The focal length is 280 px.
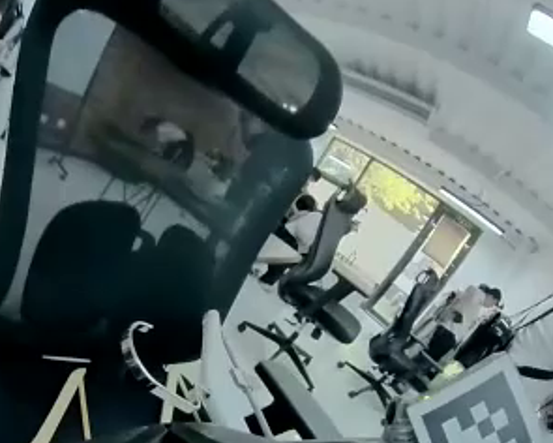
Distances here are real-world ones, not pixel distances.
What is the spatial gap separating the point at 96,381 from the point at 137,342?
111 mm

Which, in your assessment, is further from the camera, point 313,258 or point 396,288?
point 396,288

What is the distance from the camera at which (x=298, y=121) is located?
0.49 meters

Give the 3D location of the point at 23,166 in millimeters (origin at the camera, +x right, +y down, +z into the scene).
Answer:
(-292, -83, 253)

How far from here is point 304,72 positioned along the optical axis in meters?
0.47

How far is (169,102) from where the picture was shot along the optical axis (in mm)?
365

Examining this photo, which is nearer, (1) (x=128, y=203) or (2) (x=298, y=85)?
(1) (x=128, y=203)

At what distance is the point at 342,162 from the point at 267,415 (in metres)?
5.78

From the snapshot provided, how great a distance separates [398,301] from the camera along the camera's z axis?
5.38m

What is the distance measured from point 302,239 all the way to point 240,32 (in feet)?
9.06

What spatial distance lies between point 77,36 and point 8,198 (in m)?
0.22

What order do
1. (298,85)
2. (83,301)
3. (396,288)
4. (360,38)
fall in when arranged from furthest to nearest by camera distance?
(396,288)
(360,38)
(298,85)
(83,301)

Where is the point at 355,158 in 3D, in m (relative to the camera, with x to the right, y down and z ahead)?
(1.532, -1.212, 5.805)

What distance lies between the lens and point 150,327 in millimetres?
461

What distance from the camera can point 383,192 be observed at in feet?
18.44

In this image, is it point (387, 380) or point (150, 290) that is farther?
point (387, 380)

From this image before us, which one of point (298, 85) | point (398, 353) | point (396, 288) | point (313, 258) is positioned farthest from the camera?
point (396, 288)

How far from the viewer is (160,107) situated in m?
0.36

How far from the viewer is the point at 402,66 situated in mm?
3401

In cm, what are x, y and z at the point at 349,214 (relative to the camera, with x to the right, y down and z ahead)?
(48.3, -4.8, 198.0)

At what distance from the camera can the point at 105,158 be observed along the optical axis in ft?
1.07

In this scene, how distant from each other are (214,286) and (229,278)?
3.4 cm

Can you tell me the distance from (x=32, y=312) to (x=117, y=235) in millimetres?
181
